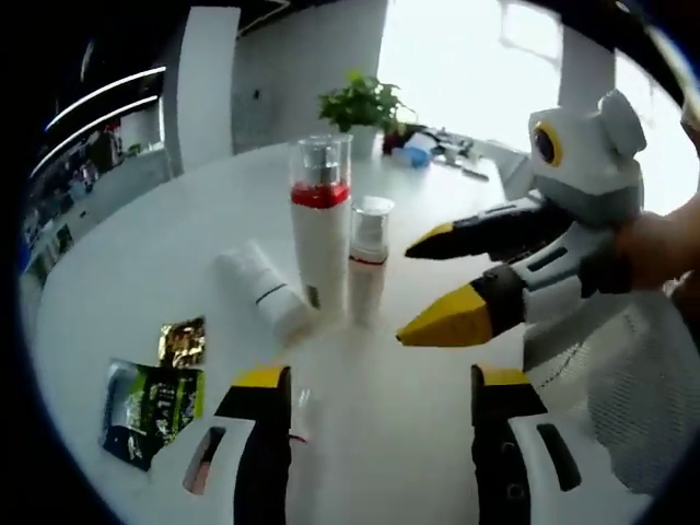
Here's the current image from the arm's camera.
### What distance is the shorter pump bottle seen at (x=370, y=257) from the camera at? (Unit: cm) Digits only.
16.7

### What distance is the white table seen at (x=394, y=372) from the camera at? (Unit: cm) Digits only.
18.8

### What distance is the gold sachet seen at (x=181, y=341) from the camera at? (Unit: cm) Digits only.
17.1

### What distance is the potted plant seen at (x=361, y=104) from the camera at? (Unit: cm) Digits only.
70.4

